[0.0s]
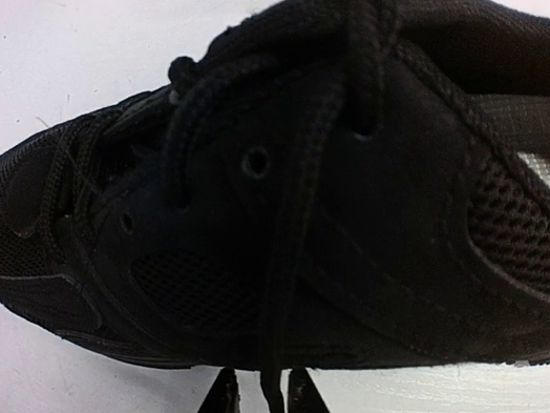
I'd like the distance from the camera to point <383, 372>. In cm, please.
Roughly 12 cm.

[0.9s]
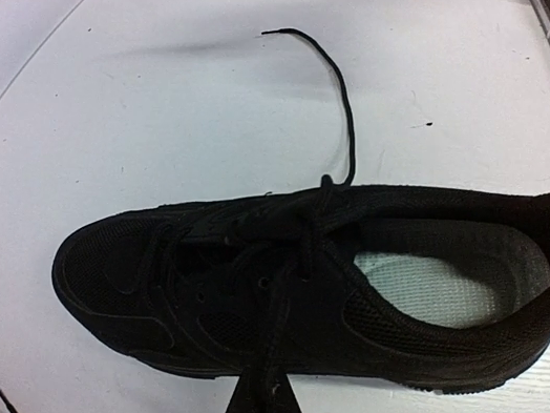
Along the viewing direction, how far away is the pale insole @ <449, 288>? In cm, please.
Somewhere near 14 cm.

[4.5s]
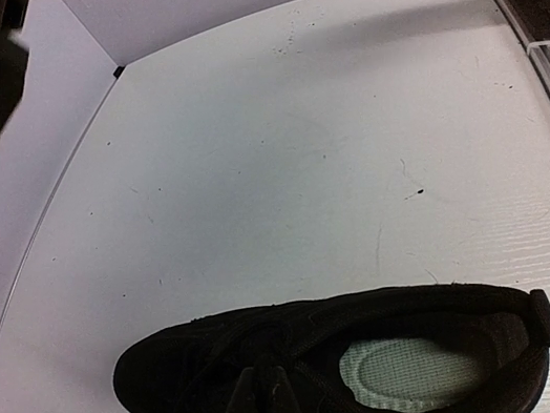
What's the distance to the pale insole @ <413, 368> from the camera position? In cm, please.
Roughly 16 cm from the viewpoint.

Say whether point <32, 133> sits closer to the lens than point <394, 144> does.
No.

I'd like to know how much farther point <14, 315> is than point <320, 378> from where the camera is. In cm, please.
Approximately 29 cm.

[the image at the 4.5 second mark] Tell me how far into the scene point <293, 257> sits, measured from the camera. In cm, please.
Approximately 28 cm.

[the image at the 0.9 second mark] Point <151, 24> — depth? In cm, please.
Looks like 40 cm.

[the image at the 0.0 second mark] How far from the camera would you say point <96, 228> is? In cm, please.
Point <96, 228> sits about 7 cm away.

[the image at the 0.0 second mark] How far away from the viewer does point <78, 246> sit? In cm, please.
Point <78, 246> sits about 7 cm away.

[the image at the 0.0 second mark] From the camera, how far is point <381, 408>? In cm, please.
The depth is 11 cm.

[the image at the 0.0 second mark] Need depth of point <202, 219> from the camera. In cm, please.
Point <202, 219> sits about 6 cm away.

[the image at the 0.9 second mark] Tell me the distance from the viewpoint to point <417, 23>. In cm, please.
Point <417, 23> sits about 31 cm away.

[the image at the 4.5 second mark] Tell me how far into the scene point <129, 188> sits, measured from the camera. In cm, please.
The depth is 44 cm.

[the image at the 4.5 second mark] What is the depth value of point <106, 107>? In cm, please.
I'd estimate 63 cm.

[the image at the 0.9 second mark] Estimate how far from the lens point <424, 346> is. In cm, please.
It's about 10 cm away.

